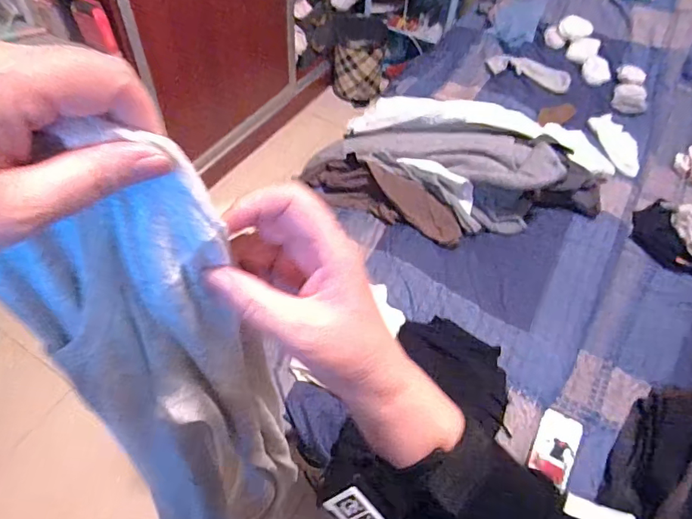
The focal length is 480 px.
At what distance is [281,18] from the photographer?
194.6 cm

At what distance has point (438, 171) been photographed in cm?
114.3

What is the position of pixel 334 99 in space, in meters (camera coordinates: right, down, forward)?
(-0.065, -0.801, 2.449)

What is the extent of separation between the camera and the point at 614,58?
5.255 ft

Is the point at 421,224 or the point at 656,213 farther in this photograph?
the point at 656,213

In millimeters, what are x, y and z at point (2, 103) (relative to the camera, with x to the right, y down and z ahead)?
(-111, -50, 150)

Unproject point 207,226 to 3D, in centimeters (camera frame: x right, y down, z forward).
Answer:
(-6.7, -1.6, 22.6)

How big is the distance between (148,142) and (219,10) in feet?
5.738

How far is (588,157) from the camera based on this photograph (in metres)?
1.252

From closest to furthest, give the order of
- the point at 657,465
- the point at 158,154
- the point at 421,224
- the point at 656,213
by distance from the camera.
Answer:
the point at 158,154 < the point at 657,465 < the point at 421,224 < the point at 656,213

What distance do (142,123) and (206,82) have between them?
1.781m

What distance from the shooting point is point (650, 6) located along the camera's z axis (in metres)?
1.595

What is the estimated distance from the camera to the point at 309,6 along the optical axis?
7.271 ft

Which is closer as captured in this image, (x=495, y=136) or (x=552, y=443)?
(x=552, y=443)

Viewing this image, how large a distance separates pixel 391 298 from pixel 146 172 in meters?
0.843

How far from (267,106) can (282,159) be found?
346 millimetres

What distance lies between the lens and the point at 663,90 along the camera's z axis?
153.0 centimetres

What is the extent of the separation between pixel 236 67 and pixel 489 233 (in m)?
1.259

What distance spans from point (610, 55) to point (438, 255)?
3.385ft

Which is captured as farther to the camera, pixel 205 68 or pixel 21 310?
pixel 205 68

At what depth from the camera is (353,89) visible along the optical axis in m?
2.393

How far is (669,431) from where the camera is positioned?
2.693ft

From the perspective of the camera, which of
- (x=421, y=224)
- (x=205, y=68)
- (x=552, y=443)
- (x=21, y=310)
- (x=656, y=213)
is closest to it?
(x=21, y=310)
